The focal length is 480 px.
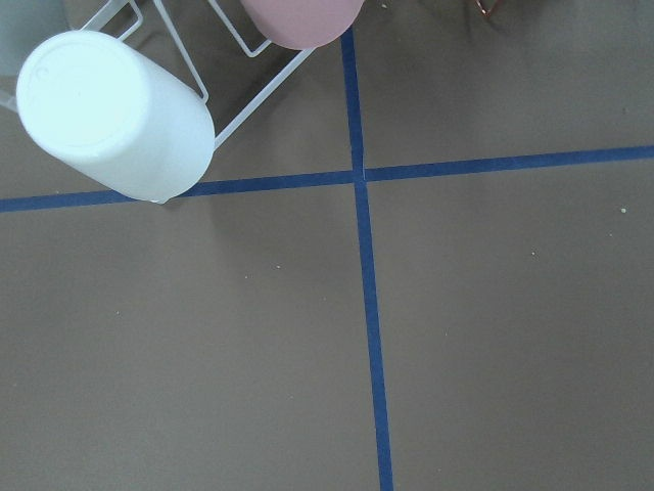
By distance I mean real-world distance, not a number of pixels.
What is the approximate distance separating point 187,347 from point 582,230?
312mm

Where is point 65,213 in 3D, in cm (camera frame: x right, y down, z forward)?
(-19.9, -2.7, 36.1)

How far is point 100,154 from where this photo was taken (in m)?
0.203

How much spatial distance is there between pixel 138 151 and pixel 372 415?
0.253 metres

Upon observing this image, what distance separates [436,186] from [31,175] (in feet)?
1.013

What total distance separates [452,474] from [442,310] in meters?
0.123

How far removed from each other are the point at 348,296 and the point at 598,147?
22.0 cm

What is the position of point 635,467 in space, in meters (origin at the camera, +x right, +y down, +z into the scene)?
(0.233, 0.166, 0.357)

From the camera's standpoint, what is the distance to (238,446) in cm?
35.9

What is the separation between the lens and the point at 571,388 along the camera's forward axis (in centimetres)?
35.8

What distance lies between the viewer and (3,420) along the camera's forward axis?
0.359 m

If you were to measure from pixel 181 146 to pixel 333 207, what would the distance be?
0.144 m

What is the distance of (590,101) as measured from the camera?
360mm

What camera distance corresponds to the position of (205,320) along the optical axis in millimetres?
360

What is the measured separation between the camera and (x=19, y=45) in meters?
0.259

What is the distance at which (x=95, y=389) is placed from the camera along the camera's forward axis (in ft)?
1.178

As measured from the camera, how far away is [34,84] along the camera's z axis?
7.82 inches

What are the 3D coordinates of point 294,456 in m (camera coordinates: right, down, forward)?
(-0.025, 0.157, 0.358)
